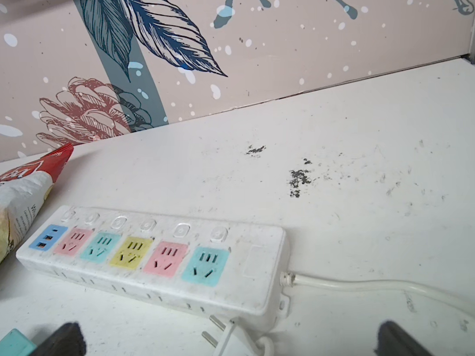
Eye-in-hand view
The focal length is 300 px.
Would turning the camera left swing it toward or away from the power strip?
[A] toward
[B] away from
A
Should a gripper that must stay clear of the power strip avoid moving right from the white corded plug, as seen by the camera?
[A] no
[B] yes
A
